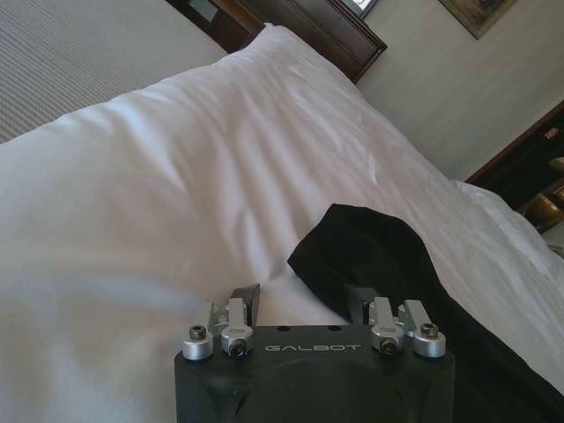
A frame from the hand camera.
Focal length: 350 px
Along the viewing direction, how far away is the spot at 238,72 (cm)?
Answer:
50.0 centimetres.
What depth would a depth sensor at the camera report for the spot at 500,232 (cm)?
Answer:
119.0 centimetres.
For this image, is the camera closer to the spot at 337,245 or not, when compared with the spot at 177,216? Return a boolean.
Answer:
False
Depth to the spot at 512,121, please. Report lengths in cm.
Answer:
317.5 centimetres.
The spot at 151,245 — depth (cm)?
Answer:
16.7 centimetres.
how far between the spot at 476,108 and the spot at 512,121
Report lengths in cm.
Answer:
36.1 centimetres.
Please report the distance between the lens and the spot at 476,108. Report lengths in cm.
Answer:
315.7 centimetres.
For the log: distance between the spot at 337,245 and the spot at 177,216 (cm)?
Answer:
12.8 centimetres.
